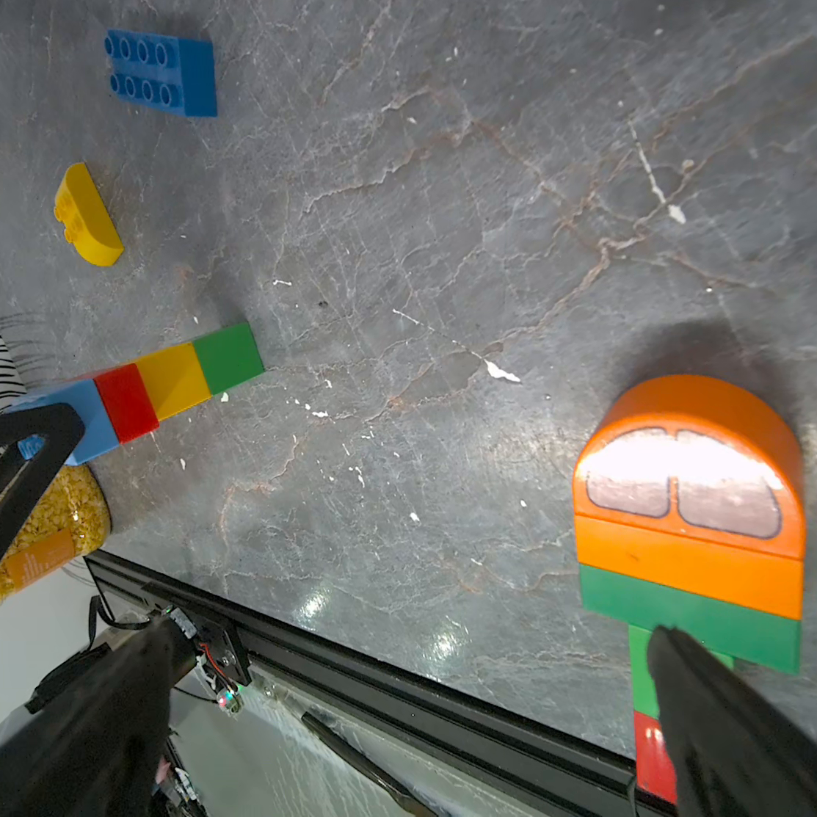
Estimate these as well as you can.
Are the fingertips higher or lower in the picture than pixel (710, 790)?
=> higher
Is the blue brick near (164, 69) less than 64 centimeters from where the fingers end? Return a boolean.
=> true
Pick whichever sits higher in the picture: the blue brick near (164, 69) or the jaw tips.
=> the blue brick near (164, 69)
